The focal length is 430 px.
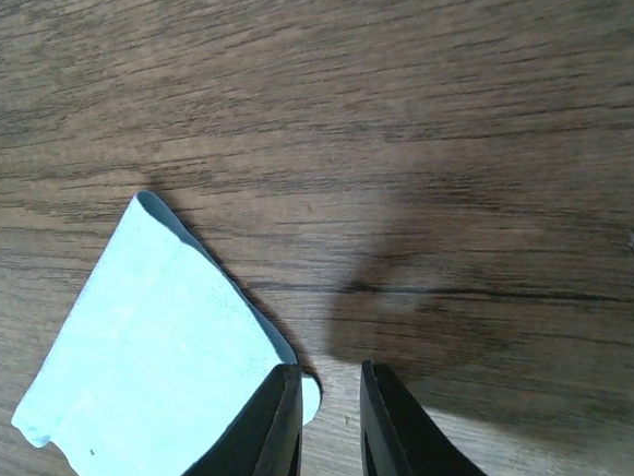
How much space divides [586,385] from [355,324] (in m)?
0.047

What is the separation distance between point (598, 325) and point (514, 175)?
0.031m

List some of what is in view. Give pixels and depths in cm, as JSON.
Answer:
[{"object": "cloth", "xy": [162, 354], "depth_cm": 12.9}]

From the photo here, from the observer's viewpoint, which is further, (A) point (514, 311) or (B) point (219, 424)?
(B) point (219, 424)

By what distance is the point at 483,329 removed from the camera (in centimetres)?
8.4

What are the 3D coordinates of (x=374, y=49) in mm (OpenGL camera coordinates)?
(11, 35, -77)

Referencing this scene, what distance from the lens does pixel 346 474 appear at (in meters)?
0.113

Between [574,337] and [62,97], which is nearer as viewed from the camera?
[574,337]

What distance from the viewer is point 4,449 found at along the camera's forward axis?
209 mm

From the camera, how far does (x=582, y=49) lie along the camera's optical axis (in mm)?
64

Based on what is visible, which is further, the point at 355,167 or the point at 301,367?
the point at 301,367

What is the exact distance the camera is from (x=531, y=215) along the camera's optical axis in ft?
0.243

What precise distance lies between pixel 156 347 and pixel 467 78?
4.40 inches

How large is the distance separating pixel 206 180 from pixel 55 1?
62 mm

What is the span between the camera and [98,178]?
0.121 meters

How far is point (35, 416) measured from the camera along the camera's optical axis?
0.167m

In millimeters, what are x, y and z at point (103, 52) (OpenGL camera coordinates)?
(-54, 47, -106)

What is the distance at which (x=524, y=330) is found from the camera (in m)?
0.081
